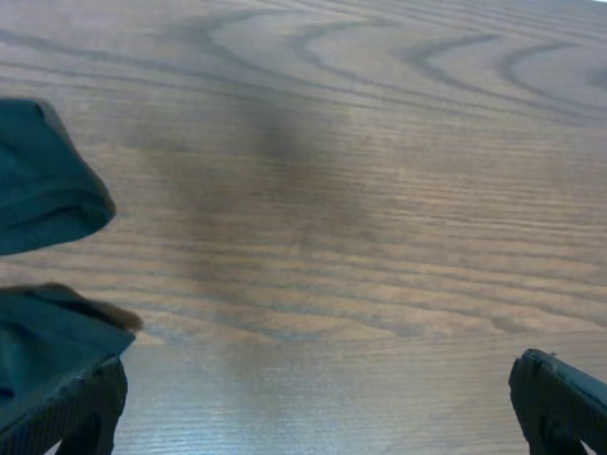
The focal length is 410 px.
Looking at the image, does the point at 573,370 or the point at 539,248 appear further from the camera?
the point at 539,248

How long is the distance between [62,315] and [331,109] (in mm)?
248

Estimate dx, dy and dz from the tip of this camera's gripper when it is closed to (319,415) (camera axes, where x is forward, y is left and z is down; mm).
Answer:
(181, -8, 93)

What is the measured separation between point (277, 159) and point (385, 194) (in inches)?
3.57

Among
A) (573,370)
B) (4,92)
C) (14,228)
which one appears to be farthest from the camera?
(4,92)

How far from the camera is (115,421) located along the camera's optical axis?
0.094 m

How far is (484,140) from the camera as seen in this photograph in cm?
36.1

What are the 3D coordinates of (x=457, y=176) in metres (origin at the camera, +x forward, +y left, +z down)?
(0.346, -0.132, -0.044)

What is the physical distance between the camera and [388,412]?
28.2cm

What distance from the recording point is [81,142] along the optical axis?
1.015ft

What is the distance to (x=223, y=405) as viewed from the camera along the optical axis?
0.270 metres

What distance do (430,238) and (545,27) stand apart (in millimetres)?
278

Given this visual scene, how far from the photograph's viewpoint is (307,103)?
34.7 centimetres

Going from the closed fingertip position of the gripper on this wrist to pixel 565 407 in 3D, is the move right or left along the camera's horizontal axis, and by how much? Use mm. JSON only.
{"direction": "right", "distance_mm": 46}

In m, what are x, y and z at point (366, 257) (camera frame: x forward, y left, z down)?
(0.314, -0.048, 0.023)

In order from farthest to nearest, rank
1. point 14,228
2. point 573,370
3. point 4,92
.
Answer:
point 4,92 > point 14,228 > point 573,370

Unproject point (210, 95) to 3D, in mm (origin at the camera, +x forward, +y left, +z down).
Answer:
(336, 75, -107)

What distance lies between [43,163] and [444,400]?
1.058 ft

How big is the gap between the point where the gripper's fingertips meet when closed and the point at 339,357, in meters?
0.203

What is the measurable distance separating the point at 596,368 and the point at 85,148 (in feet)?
1.405

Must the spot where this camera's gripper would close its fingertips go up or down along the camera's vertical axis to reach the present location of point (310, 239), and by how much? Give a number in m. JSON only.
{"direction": "up", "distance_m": 0.025}

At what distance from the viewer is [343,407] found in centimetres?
27.9

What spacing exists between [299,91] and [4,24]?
0.236 meters

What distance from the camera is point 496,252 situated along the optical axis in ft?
1.083

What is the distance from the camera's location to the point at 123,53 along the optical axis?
0.336m

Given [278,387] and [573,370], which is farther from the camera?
[278,387]

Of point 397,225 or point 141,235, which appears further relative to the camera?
point 397,225
